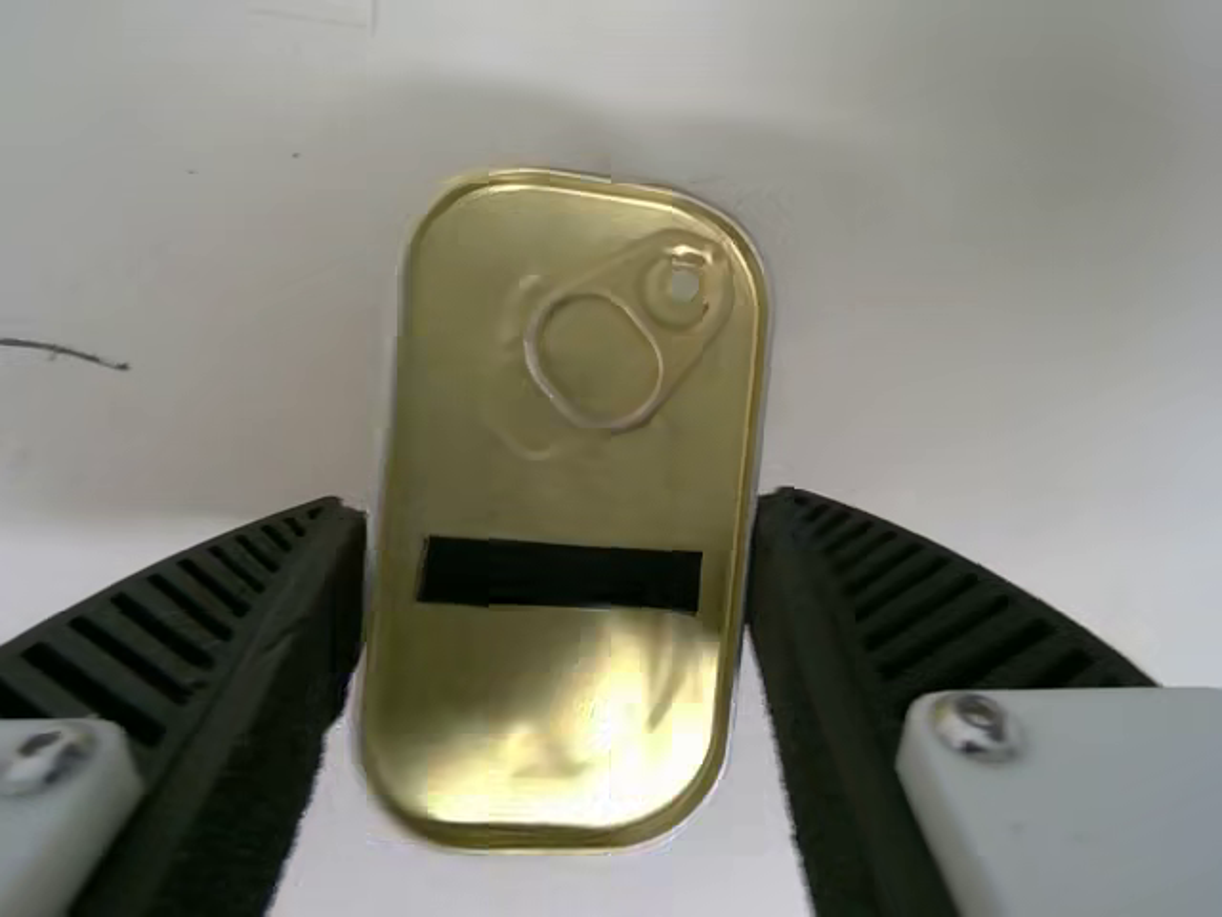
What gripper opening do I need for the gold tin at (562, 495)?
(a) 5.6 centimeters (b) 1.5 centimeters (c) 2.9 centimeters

a

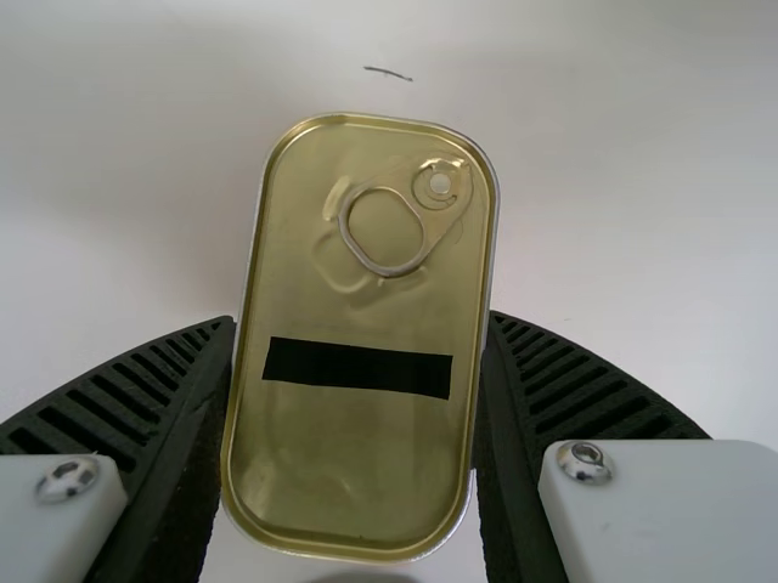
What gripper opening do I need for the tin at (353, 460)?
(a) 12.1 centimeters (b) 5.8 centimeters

b

